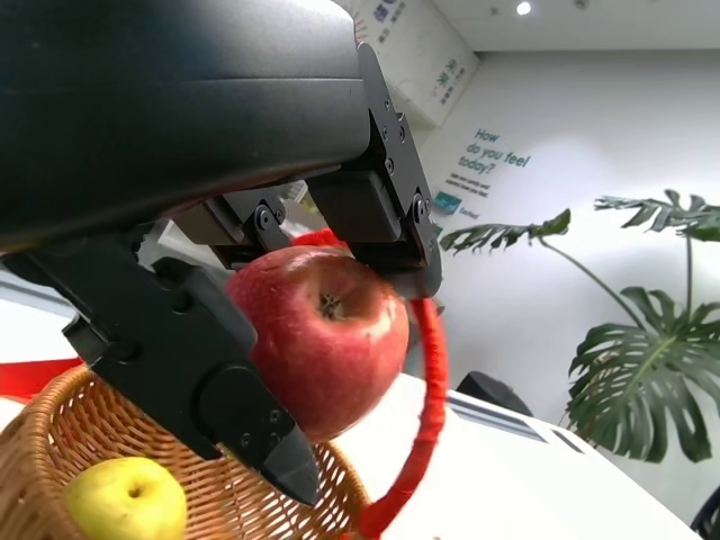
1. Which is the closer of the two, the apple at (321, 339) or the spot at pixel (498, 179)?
The apple at (321, 339) is closer to the camera.
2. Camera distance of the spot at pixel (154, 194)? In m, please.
That's 0.067m.
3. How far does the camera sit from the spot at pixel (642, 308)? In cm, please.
The depth is 146.1cm.
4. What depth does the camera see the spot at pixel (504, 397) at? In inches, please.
Approximately 91.5in.
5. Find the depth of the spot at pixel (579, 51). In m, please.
Roughly 3.269m.
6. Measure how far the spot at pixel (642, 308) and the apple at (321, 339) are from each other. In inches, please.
It's about 64.3in.
